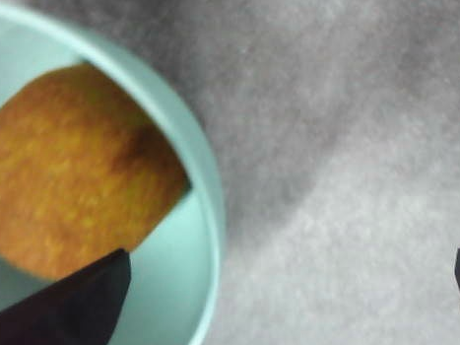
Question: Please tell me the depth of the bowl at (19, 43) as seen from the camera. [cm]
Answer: 14.3 centimeters

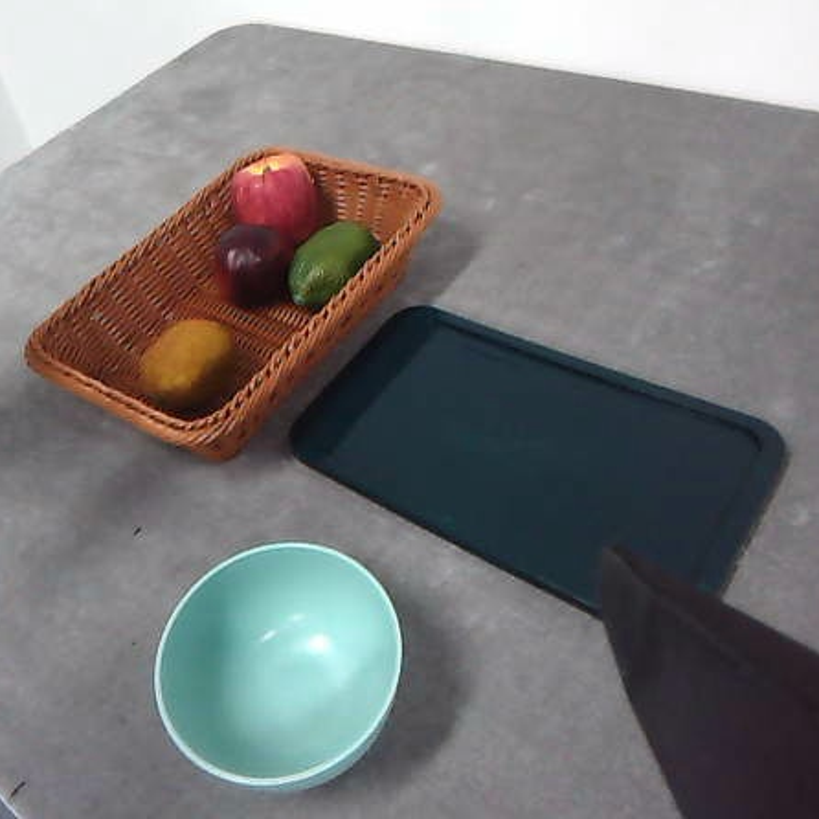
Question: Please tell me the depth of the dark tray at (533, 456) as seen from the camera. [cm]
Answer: 50.8 centimeters

